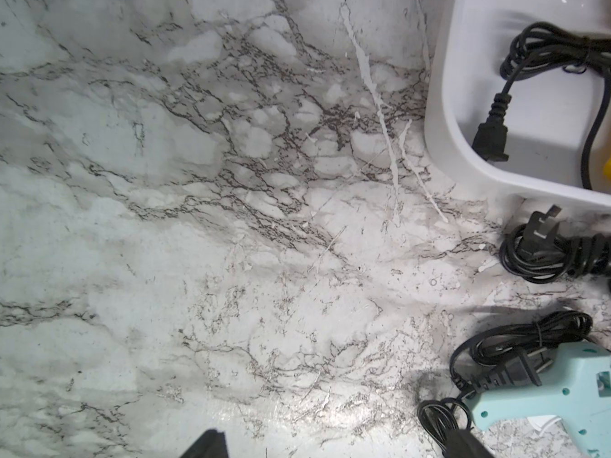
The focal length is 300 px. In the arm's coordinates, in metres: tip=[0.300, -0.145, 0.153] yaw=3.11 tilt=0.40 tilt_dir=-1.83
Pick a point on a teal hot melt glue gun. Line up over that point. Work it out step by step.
Teal hot melt glue gun: at (577, 394)
Going straight down, the gripper lands at: (312, 324)
Gap right in the image ≈ 0.196 m
Gap up in the image ≈ -0.046 m
Image right, in the arm's axes = (cos(yaw), sin(yaw)) = (cos(3.11), sin(3.11)) = (-1.000, 0.032)
Image up, in the arm's axes = (-sin(yaw), cos(yaw)) = (-0.032, -1.000)
Move = gap right · image right + gap up · image up = 0.196 · (-1.000, 0.032) + (-0.046) · (-0.032, -1.000) = (-0.195, 0.052) m
Goal = tip + move = (0.300, -0.145) + (-0.195, 0.052) = (0.105, -0.093) m
Distance to move = √((-0.195)² + 0.052²) = 0.202 m
Lined up before the move (within 0.02 m)? 0.202 ≥ 0.02, so no
